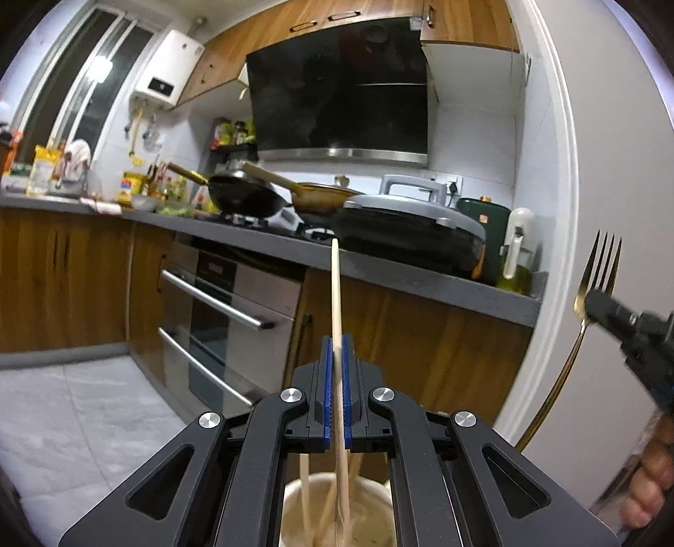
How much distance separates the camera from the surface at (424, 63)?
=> 26.7 in.
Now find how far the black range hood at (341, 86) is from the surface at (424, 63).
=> I get 14.0 in.
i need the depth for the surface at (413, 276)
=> Roughly 16.0 in.
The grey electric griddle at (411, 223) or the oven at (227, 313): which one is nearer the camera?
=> The grey electric griddle is in front.
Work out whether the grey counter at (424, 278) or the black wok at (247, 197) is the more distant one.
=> The black wok, I'd say.
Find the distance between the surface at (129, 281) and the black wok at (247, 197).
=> Just about 30.0 in.
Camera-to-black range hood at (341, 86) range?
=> Roughly 34.7 in from the viewpoint.
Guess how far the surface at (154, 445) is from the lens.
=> 24.6 in from the camera.
